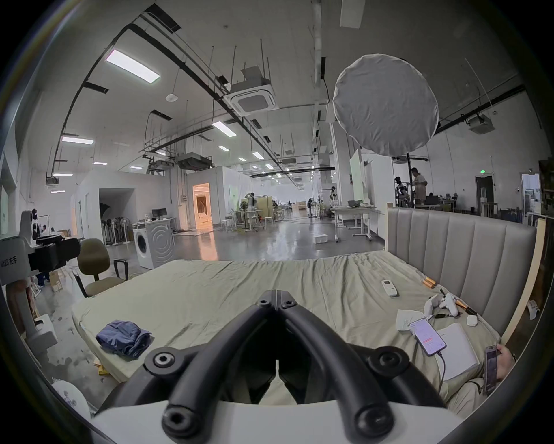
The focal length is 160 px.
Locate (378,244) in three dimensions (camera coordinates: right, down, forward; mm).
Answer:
(1985, 447, 2786)

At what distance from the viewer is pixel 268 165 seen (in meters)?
8.127

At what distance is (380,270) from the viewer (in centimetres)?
82.6

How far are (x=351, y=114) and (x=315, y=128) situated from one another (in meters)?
6.854

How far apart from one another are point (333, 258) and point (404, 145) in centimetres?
107.4

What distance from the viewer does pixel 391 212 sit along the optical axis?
1.038m

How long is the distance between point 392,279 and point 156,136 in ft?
32.256

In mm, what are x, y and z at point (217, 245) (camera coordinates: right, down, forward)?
(-1638, 653, 4283)

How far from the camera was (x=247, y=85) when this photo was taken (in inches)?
101.58

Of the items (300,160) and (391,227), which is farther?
(300,160)

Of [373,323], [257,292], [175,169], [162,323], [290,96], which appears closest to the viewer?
[373,323]

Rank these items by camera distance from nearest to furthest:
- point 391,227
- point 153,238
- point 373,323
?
point 373,323 → point 391,227 → point 153,238

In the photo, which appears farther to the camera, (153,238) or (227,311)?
(153,238)

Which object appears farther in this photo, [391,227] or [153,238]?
[153,238]

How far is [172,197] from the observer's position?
7.054 m

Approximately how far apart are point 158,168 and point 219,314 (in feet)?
28.229

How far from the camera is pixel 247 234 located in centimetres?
545.8

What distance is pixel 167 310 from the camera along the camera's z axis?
23.10 inches

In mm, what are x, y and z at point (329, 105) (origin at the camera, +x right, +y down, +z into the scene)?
(1422, -3143, 3539)

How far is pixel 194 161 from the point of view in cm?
651.3

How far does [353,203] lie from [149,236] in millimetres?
4311

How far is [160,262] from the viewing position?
238.0 centimetres

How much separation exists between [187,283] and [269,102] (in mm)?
3816
